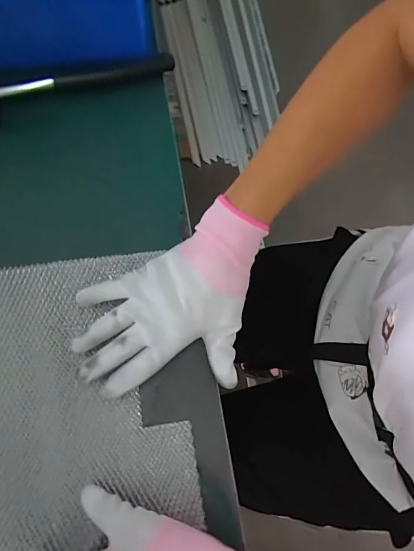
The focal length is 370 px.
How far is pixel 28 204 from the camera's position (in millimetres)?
491

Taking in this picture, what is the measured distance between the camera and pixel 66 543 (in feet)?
0.88

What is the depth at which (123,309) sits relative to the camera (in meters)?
0.32

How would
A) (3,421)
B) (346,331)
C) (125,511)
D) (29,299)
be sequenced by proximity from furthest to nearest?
(346,331)
(29,299)
(3,421)
(125,511)

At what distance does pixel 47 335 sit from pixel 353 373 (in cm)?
32.8

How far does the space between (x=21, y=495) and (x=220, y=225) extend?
0.27 m

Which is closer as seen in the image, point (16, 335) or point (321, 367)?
point (16, 335)

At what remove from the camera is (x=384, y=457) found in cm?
38.8

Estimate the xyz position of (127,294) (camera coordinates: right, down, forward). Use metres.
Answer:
(-0.071, 0.019, 0.329)

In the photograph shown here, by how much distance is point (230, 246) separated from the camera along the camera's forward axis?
12.23 inches

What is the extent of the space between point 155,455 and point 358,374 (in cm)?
24.5

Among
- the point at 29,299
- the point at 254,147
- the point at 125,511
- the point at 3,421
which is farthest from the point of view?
the point at 254,147

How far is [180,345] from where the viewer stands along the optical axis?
1.059ft

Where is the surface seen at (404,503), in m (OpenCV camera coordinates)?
(0.209, 0.242, 0.370)

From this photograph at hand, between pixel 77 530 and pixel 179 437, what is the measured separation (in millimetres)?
103

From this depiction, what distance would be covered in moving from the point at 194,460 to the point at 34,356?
6.73 inches

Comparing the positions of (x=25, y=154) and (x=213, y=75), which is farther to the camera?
(x=213, y=75)

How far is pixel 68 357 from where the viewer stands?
0.33 m

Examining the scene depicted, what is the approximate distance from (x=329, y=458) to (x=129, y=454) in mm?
301

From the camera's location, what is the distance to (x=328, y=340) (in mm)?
446

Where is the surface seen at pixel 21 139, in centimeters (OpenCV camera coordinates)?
(-21.5, -15.6, 44.4)

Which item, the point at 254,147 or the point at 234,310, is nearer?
the point at 234,310

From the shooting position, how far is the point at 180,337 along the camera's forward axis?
32.2cm
